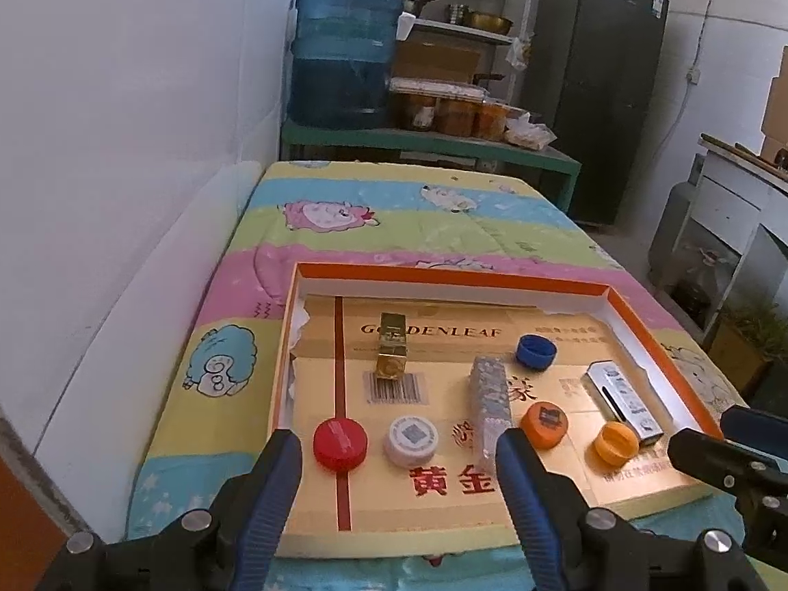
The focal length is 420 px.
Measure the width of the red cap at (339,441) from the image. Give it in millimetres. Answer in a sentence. The real width of the red cap at (339,441) is roughly 29 mm.
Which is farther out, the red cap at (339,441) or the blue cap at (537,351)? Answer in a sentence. Between the red cap at (339,441) and the blue cap at (537,351), the more distant from the lens is the blue cap.
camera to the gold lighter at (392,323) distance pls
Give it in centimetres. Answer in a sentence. The gold lighter at (392,323) is at a depth of 29.5 cm.
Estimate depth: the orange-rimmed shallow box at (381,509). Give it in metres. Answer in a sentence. From where the picture was taken, the orange-rimmed shallow box at (381,509) is about 0.203 m away.
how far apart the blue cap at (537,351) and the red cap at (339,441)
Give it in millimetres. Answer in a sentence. The vector from the blue cap at (537,351) to the red cap at (339,441) has a length of 164 mm.
